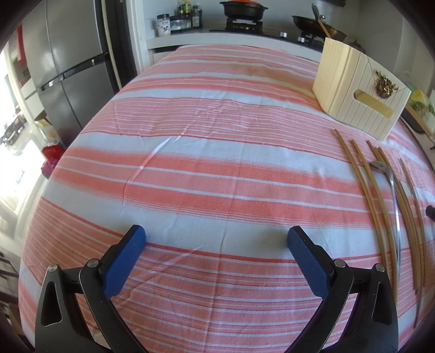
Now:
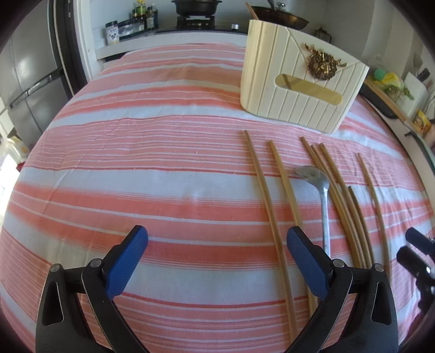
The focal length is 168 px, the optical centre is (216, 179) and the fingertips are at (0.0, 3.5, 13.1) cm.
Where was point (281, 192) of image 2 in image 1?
[366, 177]
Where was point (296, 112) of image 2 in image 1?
[362, 120]
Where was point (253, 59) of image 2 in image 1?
[339, 74]
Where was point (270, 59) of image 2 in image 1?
[352, 76]
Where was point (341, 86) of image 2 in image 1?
[393, 104]
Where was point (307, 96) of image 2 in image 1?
[372, 109]
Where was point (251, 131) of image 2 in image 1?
[338, 131]
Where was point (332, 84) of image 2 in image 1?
[388, 102]
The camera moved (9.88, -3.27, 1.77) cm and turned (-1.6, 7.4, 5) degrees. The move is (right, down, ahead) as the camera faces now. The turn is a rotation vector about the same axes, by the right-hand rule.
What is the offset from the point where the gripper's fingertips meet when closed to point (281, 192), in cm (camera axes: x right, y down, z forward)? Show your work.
Same point in image 1: (366, 177)
Lens distortion: too large to triangulate
Depth by eye ~ 14.1 cm
Right of the camera ~ 5.8 cm
Down from the camera ~ 1.1 cm
Offset = (right, down, depth) - fingertips = (5.8, 1.1, 14.1) - (0.0, 3.5, 13.1) = (5.8, -2.4, 1.0) cm
Would closing now pinch that exact spot? no
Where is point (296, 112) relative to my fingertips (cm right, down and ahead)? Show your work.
Same point in image 1: (362, 120)
Lens distortion: too large to triangulate
Depth by eye ~ 18.8 cm
Right of the camera ~ 10.4 cm
Down from the camera ~ -8.8 cm
Offset = (right, down, depth) - fingertips = (10.4, -8.8, 18.8) - (0.0, 3.5, 13.1) = (10.4, -12.3, 5.7) cm
Would closing now pinch that exact spot? no
